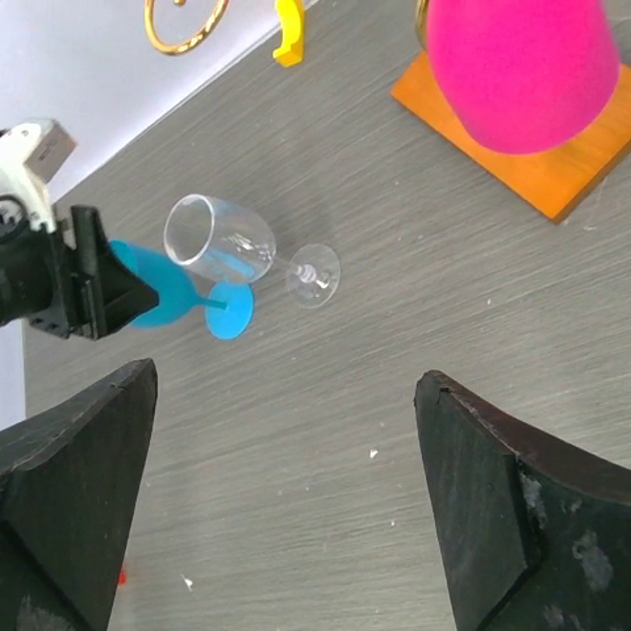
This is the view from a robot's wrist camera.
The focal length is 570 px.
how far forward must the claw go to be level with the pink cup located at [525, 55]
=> 161 mm
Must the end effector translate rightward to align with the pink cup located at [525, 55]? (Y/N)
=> Y
